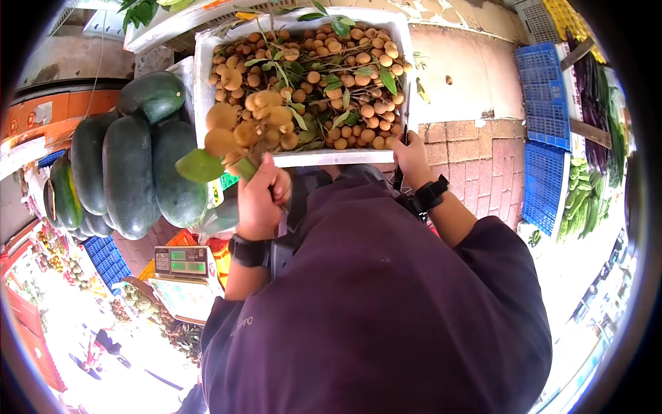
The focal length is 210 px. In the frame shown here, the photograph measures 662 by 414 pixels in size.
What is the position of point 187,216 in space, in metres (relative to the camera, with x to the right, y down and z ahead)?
(-0.317, 0.027, 0.446)

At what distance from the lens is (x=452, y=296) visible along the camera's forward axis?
0.117 m

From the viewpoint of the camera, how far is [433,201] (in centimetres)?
27.5

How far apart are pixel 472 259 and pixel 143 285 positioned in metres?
1.389

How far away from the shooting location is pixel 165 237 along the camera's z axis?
1.127 meters

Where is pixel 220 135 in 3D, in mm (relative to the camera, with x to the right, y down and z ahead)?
(-78, -56, 153)

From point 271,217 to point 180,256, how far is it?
1.875 ft

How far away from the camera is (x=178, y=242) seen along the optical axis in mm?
776

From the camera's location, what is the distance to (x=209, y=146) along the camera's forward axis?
14.9 cm

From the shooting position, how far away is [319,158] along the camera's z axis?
1.474 feet

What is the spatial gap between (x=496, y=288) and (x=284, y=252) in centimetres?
22.0

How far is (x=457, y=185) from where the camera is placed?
0.979 m

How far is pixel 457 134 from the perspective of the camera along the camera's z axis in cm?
86.0

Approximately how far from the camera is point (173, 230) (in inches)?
44.93

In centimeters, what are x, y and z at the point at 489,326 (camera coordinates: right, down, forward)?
(11.5, 8.1, 8.7)
